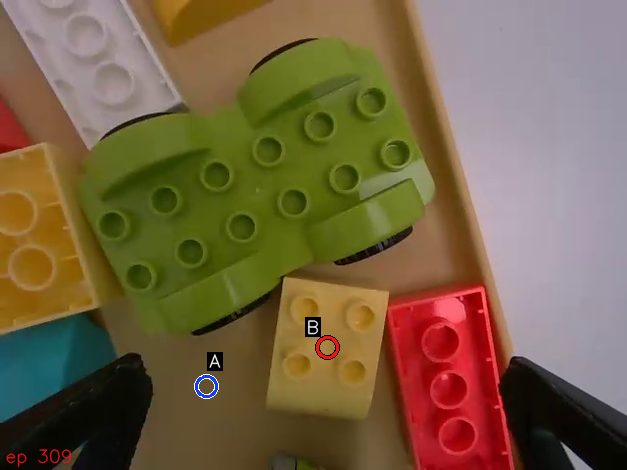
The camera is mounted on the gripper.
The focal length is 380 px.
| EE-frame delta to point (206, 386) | left: 4.1 cm, down: 3.3 cm and forward: 2.7 cm |
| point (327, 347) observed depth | 11.4 cm |
